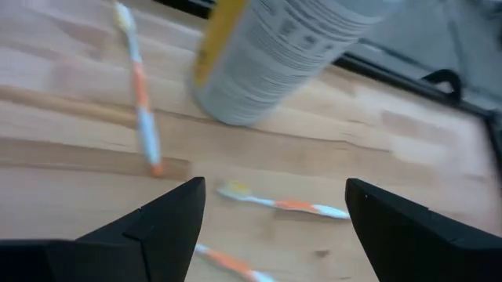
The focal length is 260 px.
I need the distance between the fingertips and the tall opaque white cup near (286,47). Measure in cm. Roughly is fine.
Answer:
11 centimetres
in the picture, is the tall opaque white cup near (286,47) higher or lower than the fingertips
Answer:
higher
